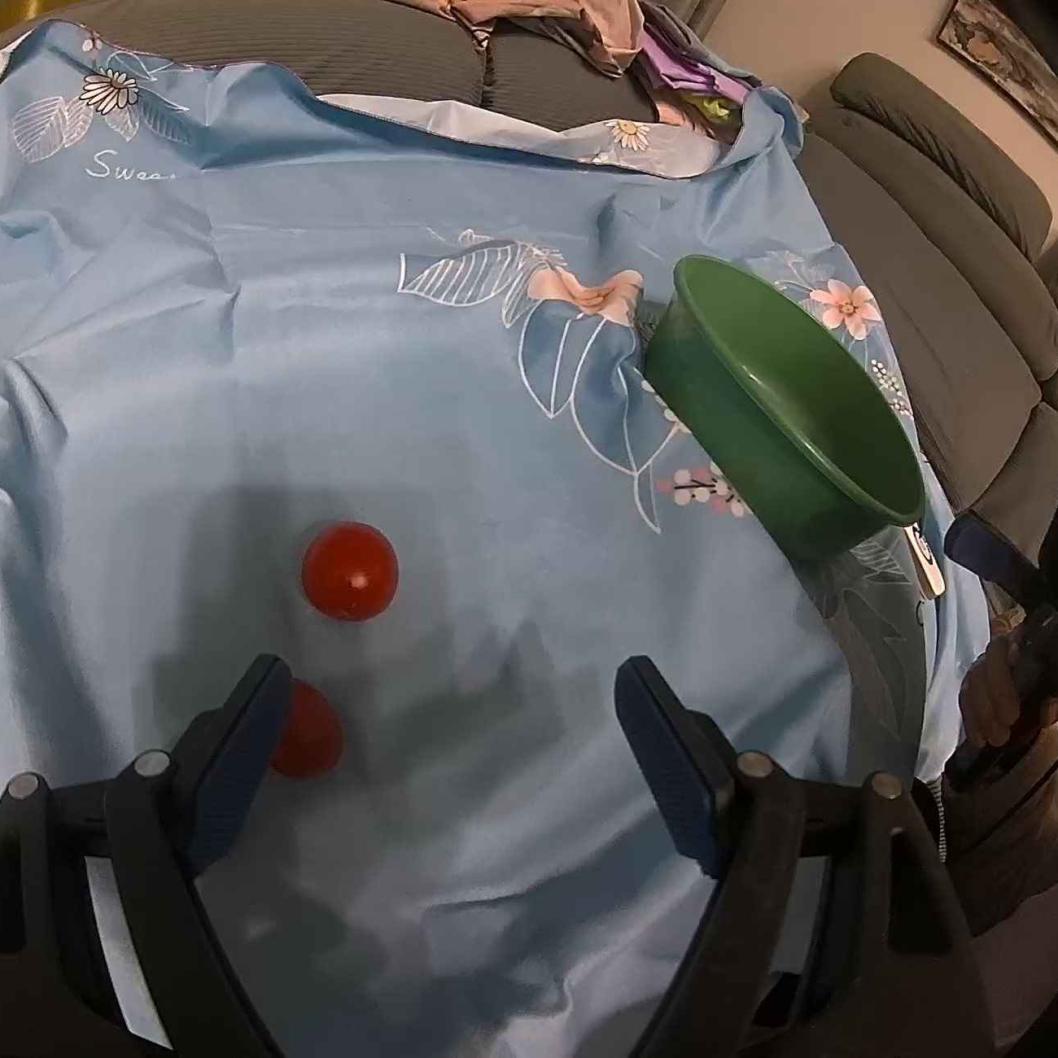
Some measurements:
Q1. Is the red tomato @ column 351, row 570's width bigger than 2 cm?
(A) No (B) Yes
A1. B

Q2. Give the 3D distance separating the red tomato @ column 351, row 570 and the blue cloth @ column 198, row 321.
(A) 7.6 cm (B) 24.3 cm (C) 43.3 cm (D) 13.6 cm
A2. D

